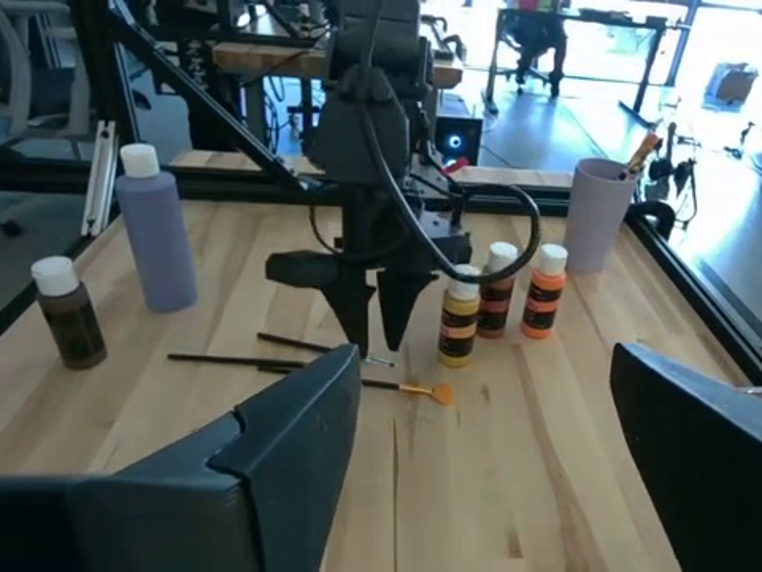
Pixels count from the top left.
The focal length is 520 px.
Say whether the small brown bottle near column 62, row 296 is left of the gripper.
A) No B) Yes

B

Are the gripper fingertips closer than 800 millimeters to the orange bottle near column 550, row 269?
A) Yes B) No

A

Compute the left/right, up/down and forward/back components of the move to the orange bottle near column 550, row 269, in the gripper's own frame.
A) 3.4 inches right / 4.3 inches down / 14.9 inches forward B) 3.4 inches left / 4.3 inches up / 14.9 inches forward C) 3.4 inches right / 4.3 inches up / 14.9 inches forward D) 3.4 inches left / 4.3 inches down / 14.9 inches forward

A

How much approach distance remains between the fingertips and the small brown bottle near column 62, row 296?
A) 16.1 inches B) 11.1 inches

B

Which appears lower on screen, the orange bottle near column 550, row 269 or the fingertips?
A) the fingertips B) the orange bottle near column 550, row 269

A

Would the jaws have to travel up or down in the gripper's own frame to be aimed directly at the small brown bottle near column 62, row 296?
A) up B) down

B

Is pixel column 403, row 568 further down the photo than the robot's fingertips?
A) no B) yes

B

